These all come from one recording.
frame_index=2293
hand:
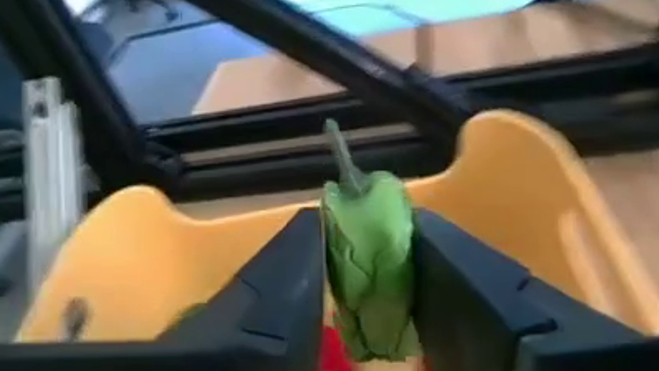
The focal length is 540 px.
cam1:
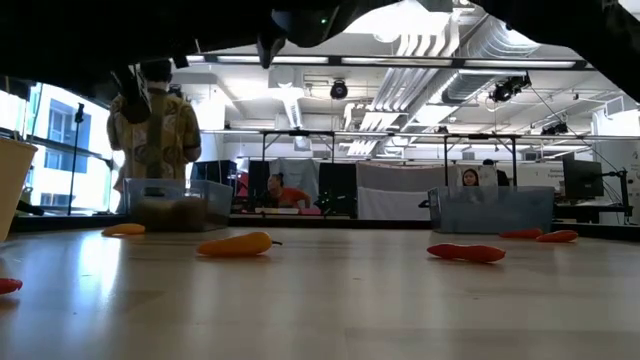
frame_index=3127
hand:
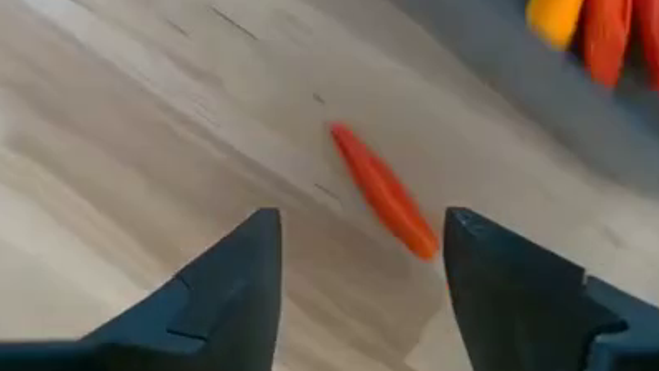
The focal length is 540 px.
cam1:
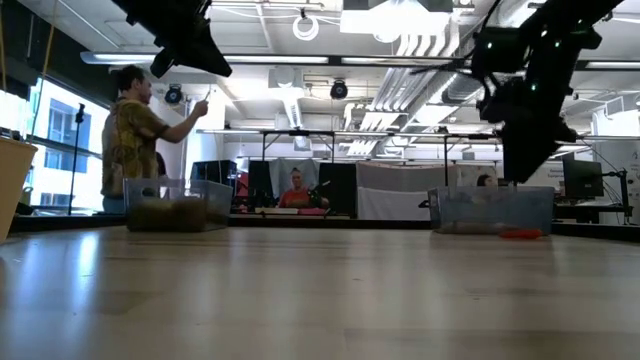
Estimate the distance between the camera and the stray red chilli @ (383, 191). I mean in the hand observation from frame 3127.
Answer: Along the camera's viewing axis, the stray red chilli @ (383, 191) is 19 cm out.
